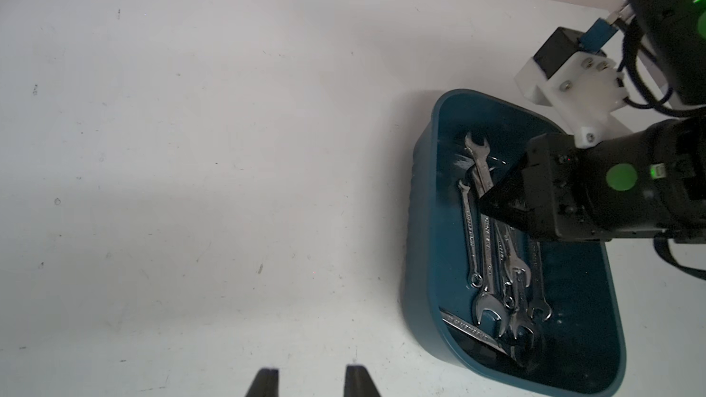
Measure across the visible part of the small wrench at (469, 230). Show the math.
Physical size ≈ 10.3 cm
Edges: (464, 182), (477, 288)
Apparent size = √((477 − 464)² + (288 − 182)²) = 107 px
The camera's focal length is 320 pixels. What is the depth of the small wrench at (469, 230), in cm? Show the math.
Depth = focal length × physical size ÷ apparent size = 320 × 10.3 ÷ 107 = 30.8 cm
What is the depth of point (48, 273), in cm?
23.2
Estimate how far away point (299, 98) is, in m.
0.348
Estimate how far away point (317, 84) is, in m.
0.362
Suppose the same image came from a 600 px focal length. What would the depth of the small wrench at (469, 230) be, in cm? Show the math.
Depth = focal length × physical size ÷ apparent size = 600 × 10.3 ÷ 107 = 57.8 cm
